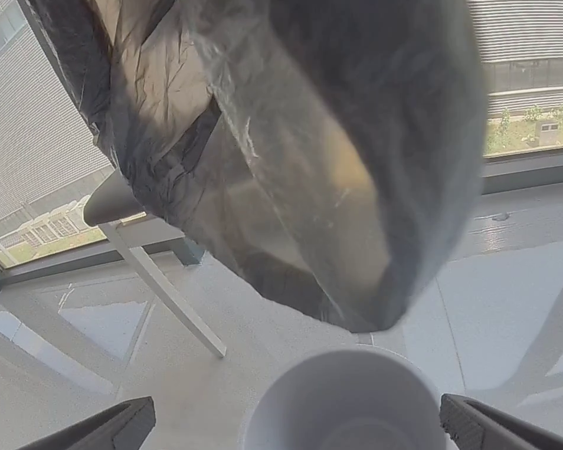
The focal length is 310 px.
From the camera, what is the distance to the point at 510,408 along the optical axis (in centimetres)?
37.8

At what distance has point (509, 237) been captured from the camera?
637 millimetres

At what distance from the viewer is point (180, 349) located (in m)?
0.704

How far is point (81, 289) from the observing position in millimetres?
1048

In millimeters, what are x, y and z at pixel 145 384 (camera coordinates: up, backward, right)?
(-383, -650, -336)

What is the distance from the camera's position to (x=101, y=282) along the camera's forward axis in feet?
3.402

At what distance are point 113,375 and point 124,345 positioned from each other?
9.5 cm

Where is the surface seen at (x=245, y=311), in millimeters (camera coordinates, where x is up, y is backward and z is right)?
(-213, -735, -90)

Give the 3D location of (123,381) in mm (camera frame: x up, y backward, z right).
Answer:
(-395, -676, -413)

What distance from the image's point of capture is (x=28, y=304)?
1111 millimetres

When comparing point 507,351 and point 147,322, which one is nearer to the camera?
point 507,351

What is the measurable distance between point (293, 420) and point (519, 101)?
3.063 feet

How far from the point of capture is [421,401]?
0.933ft

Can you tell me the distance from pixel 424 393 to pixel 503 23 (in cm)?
83.0

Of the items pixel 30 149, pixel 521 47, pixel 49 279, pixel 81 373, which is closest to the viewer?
pixel 521 47

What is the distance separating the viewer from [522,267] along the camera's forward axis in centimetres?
56.4

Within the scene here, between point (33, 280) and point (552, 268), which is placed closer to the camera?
point (552, 268)

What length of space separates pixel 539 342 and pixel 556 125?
2.169 ft

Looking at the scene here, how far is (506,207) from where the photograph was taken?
708mm

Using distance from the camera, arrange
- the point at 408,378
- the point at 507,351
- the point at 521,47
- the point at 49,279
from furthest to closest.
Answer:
1. the point at 49,279
2. the point at 521,47
3. the point at 507,351
4. the point at 408,378

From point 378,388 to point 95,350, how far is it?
2.694 ft

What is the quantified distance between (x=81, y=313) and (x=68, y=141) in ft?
1.928

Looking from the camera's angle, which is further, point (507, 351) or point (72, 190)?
point (72, 190)
